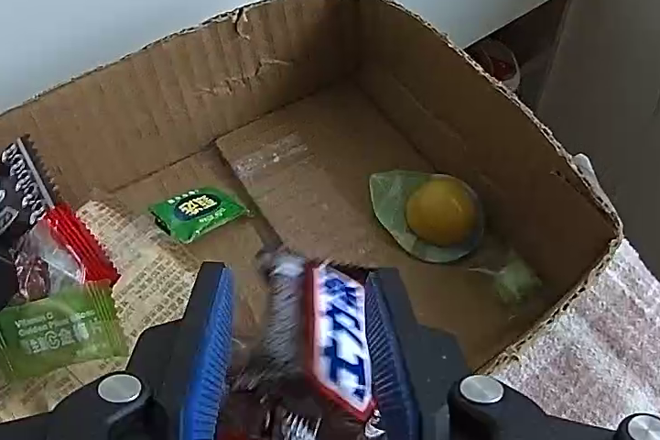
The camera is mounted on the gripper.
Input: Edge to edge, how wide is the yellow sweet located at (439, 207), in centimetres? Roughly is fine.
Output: 3 cm
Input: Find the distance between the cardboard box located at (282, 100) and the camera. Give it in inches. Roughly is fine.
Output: 11 in
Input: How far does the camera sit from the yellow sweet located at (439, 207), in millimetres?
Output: 217 mm
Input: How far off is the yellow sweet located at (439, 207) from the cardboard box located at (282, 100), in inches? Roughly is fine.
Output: 4 in
